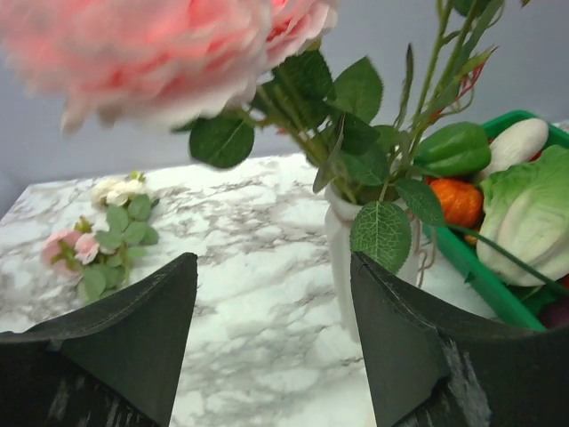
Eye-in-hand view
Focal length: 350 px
If this photo were flipped left-to-right, on which side would the green stem at <556, 288> appear, left or right? left
If the green stem at <556, 288> is nudged a bit to the right in the camera view, does the horizontal gap between it and the vase at <340, 215> shrink? no
To get closer to the vase at <340, 215>, which way should the gripper slide sideways in the camera's view, left or right? right
Would it be correct to say the green stem at <556, 288> sits farther from the lens than the leaf at <380, 235>? yes
If the leaf at <380, 235> is the target, is a leftward correction in the camera view the wrong move? yes
For which would a laser rangefinder at the camera measure a shorter light flight time: the green stem at <556, 288> or the leaf at <380, 235>? the leaf
